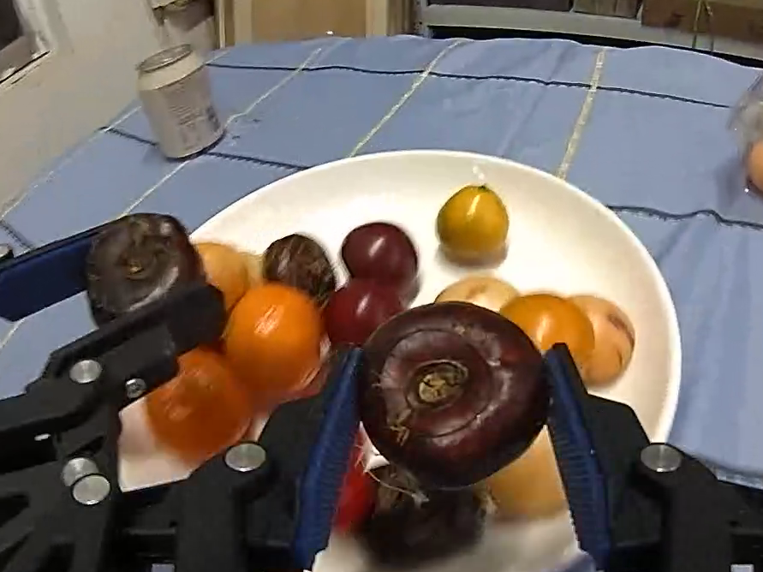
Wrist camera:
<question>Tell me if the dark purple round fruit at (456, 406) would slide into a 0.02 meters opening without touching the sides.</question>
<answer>No</answer>
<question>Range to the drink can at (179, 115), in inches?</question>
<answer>About 15.7 inches</answer>
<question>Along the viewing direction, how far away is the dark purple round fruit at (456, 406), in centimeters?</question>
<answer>About 10.2 centimeters</answer>
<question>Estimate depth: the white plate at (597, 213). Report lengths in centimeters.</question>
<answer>About 25.8 centimeters</answer>
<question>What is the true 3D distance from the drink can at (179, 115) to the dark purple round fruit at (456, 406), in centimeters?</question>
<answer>About 39.7 centimeters</answer>
